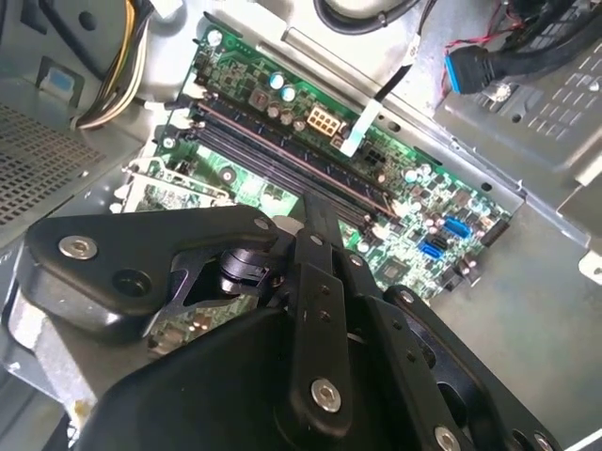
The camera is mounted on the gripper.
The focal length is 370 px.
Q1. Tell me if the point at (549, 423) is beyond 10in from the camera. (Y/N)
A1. N

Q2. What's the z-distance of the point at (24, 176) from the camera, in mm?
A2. 171mm

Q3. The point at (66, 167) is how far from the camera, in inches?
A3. 7.5in

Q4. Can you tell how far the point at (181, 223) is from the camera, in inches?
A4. 3.6in

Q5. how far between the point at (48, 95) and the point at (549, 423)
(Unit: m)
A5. 0.343m

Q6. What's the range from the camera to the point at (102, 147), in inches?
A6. 8.8in

